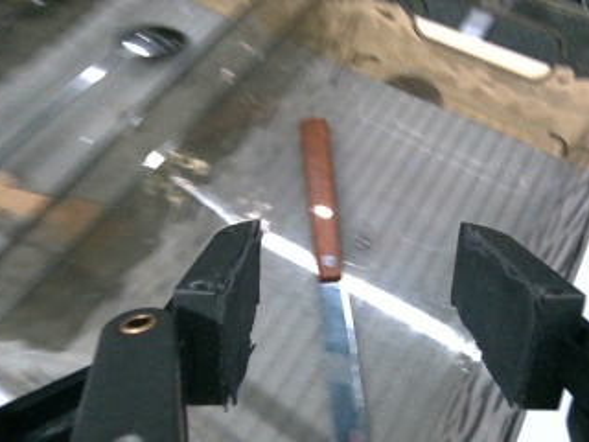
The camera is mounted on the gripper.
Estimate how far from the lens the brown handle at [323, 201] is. About 22.0 cm.
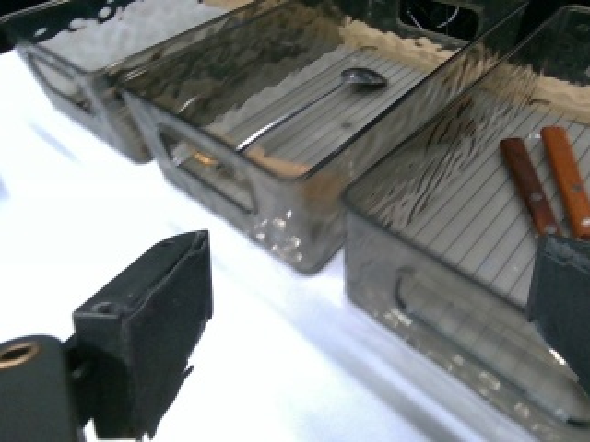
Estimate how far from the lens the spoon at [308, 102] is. About 35.3 cm.
